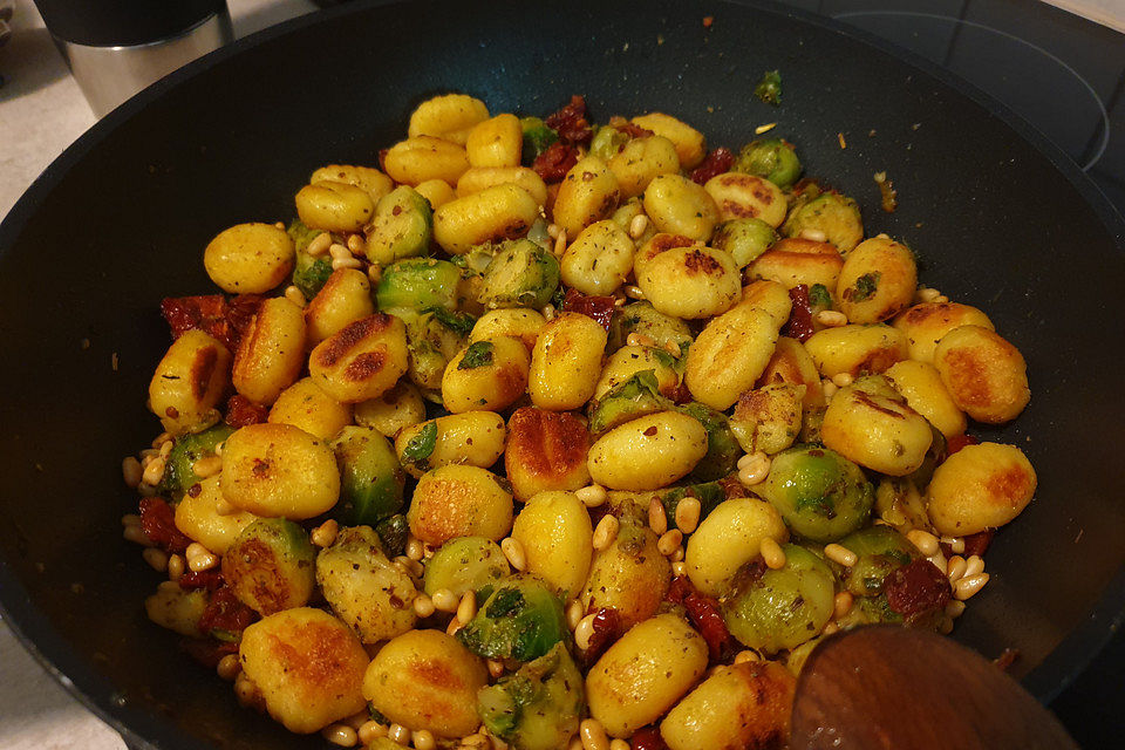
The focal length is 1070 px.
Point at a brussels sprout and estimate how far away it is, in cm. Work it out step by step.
Position in the image: (818, 492)
Edges: (770, 470), (866, 516)
Size in pixels = √((866 − 770)² + (516 − 470)²) = 106 px
True size ≈ 2.8 cm
Distance from the camera = focal length × true size / size in pixels = 1070 × 2.8 / 106 = 28.3 cm
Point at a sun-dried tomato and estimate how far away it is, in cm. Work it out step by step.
Position in the image: (701, 614)
Edges: (675, 577), (724, 648)
Size in pixels = √((724 − 675)² + (648 − 577)²) = 86 px
True size ≈ 2.3 cm
Distance from the camera = focal length × true size / size in pixels = 1070 × 2.3 / 86 = 28.6 cm
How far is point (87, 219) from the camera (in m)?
0.310
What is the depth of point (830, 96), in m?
0.371
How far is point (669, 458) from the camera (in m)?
0.282
